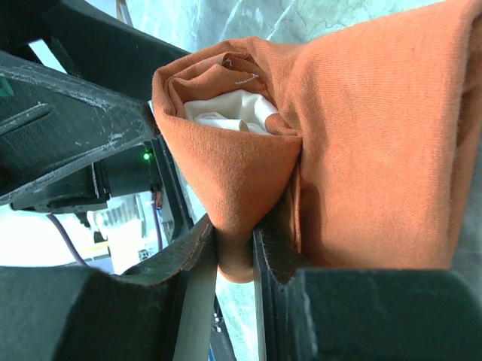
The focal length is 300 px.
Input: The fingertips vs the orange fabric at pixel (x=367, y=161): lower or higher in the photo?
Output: Lower.
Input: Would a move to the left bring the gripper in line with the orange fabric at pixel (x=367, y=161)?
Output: No.
